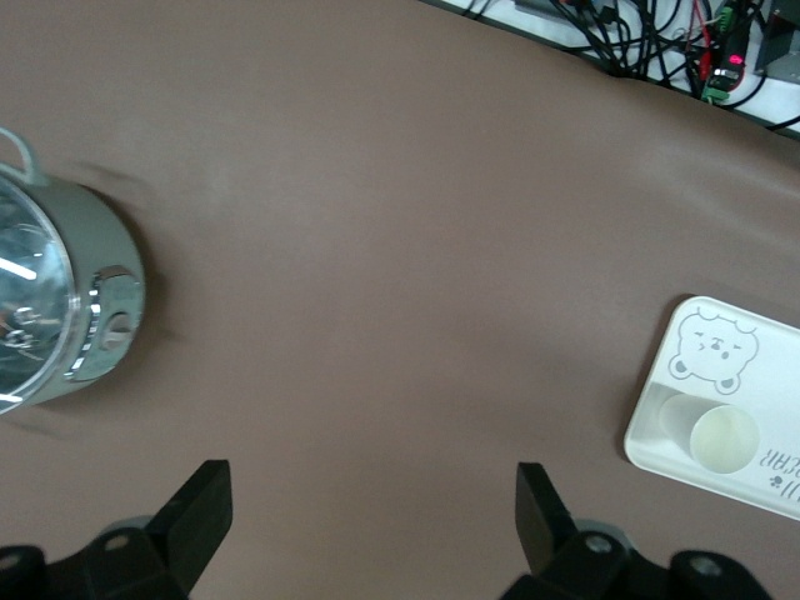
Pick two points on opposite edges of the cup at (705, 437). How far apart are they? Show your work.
True size ≈ 6.7 cm
Edges: (699, 463), (716, 401)
Apparent size = √((716 − 699)² + (463 − 401)²) = 64 px
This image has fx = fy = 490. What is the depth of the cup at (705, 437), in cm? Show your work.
Distance = focal length × true size / apparent size = 490 × 6.7 / 64 = 51.3 cm
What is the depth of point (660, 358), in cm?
58.0
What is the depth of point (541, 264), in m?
0.573
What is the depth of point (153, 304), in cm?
56.7
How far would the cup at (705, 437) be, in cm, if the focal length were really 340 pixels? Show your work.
Distance = focal length × true size / apparent size = 340 × 6.7 / 64 = 35.6 cm
